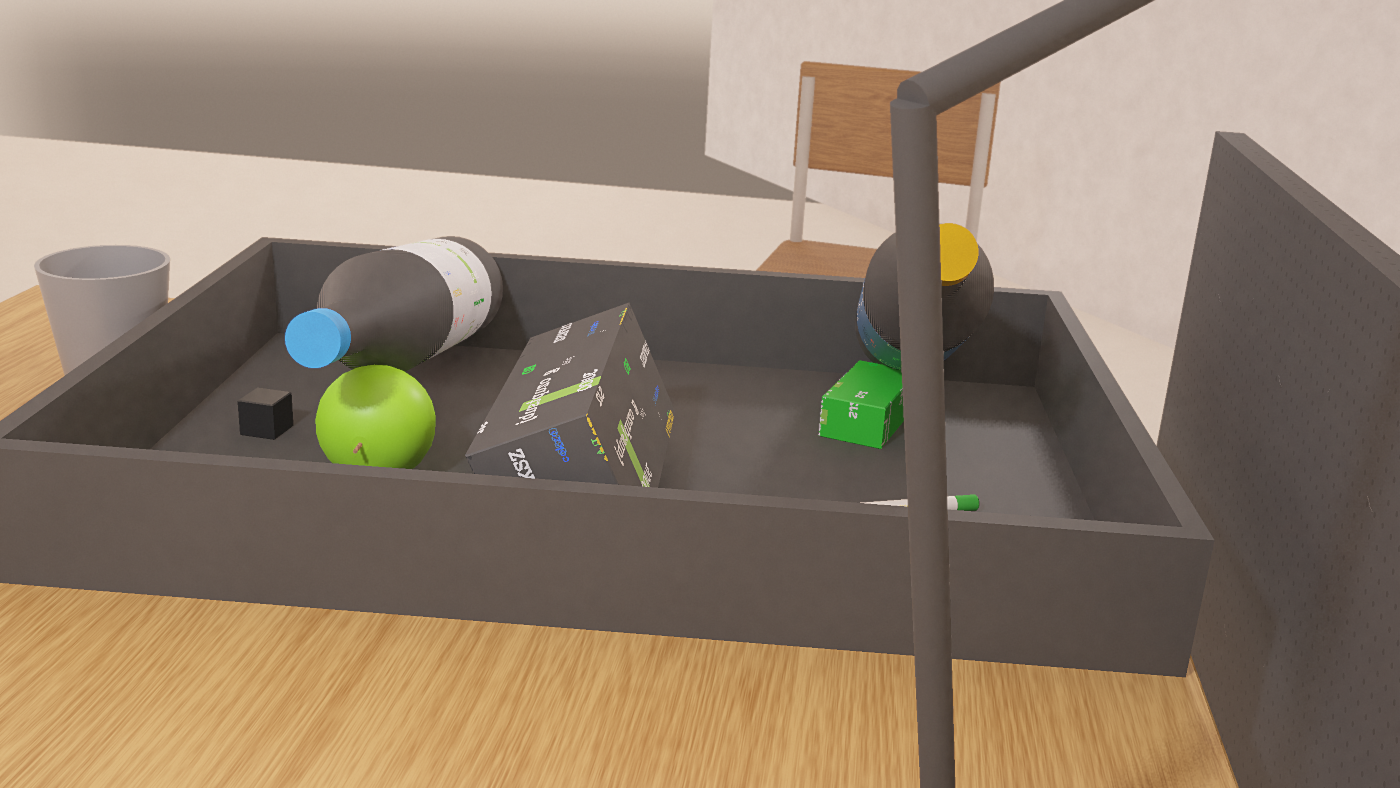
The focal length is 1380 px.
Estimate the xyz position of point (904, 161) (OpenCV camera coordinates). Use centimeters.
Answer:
(5.3, -6.0, 35.6)

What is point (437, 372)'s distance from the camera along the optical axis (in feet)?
3.264

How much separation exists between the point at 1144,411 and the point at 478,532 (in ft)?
10.049

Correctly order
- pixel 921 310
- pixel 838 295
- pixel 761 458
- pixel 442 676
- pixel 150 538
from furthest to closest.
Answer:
pixel 838 295 → pixel 761 458 → pixel 150 538 → pixel 442 676 → pixel 921 310

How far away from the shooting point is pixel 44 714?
0.596 metres

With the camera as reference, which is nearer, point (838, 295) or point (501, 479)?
point (501, 479)

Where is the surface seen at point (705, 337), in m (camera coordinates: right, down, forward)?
(0.004, -0.042, 1.034)

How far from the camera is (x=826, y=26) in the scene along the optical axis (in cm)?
522.7

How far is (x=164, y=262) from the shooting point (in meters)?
0.899

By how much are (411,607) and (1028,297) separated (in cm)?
53.1

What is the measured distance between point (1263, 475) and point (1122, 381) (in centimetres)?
299.4

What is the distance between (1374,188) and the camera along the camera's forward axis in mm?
3334

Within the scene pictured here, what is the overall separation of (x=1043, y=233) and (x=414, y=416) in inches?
149.86

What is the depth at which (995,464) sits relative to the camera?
35.14 inches

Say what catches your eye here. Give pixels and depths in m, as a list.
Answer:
- bottle [399, 305]: 0.807 m
- cube [265, 413]: 0.864 m

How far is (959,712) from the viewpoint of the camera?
0.633 metres

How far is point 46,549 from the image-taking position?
687 millimetres
